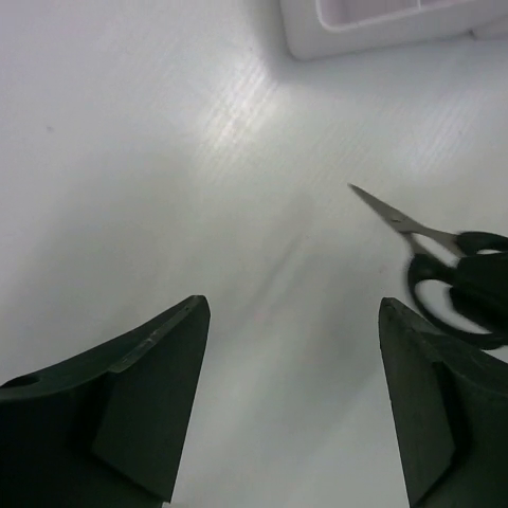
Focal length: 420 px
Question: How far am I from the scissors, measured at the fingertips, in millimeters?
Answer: 57 mm

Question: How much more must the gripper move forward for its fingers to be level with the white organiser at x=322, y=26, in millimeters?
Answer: 155 mm

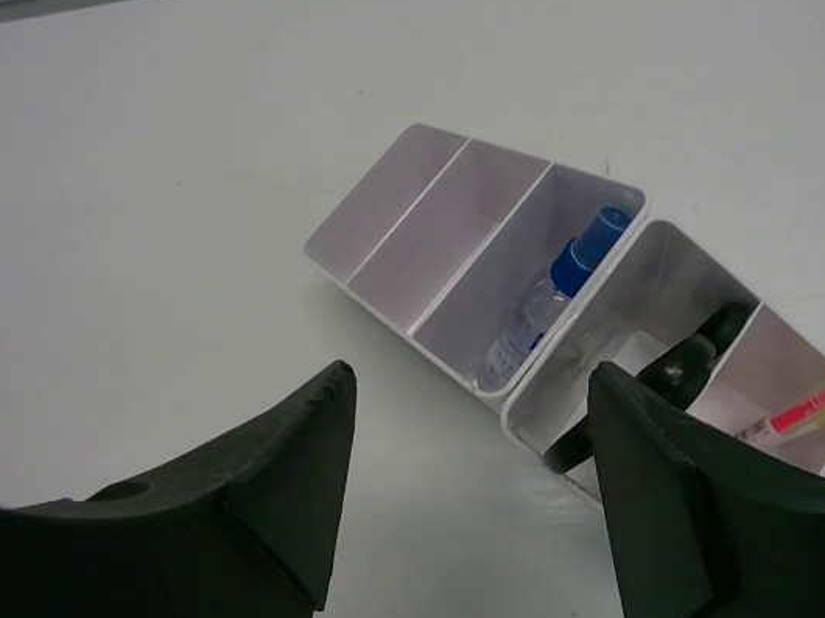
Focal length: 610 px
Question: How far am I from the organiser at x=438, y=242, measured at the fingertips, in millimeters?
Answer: 167 mm

